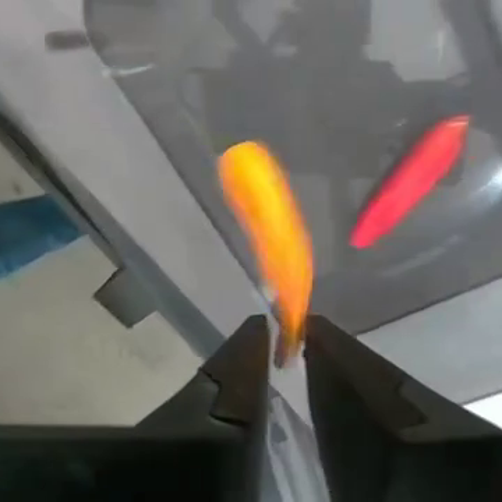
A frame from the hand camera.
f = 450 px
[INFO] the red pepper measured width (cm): 1.6
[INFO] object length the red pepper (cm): 6.2
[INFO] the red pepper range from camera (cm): 17.0
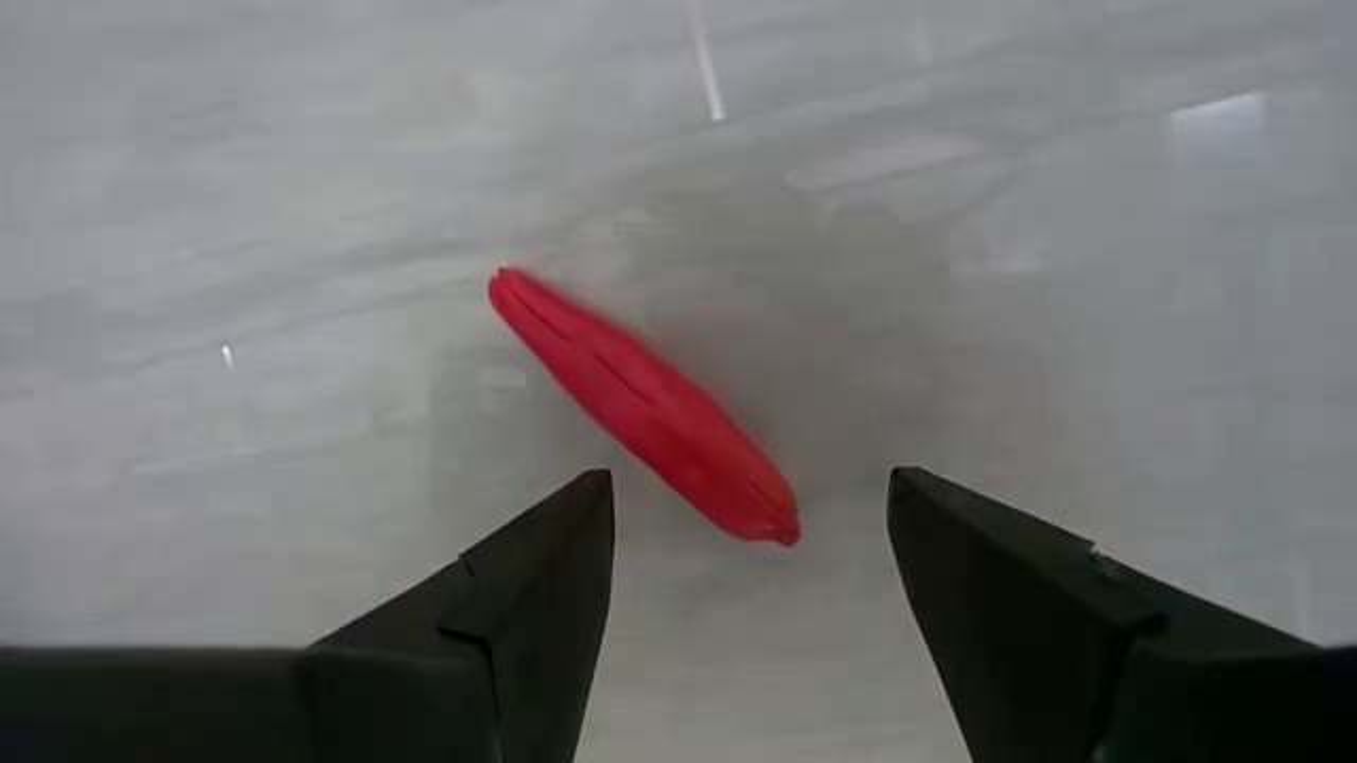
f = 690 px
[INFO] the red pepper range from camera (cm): 10.4
